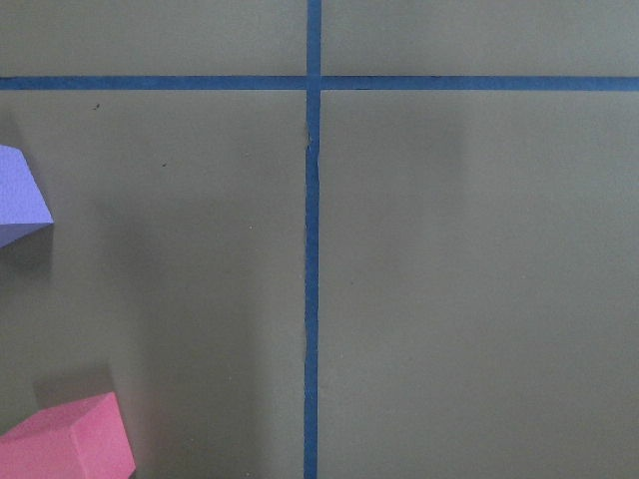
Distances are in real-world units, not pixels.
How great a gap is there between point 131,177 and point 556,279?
1.067ft

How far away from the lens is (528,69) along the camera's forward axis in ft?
1.10

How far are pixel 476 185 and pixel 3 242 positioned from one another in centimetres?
34.9

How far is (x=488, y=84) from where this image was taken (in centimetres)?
33.7

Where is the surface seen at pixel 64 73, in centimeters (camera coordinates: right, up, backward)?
(-18.8, 12.1, -33.8)

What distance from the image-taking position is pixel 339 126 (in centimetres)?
33.9

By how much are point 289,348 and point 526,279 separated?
0.606 feet

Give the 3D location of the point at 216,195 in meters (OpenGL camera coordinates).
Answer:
(-0.077, 0.032, -0.342)

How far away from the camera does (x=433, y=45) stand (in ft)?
1.10

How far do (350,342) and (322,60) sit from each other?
0.689 feet

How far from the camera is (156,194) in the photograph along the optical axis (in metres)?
0.34

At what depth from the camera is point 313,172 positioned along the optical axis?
34.1cm

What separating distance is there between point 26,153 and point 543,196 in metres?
0.38

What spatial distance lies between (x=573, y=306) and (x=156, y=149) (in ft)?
1.09

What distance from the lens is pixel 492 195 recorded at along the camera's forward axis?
341 mm

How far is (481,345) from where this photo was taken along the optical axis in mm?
347

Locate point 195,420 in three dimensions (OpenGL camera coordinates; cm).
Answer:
(-9.5, -13.9, -35.0)

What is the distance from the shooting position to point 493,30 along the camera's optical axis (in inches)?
13.20
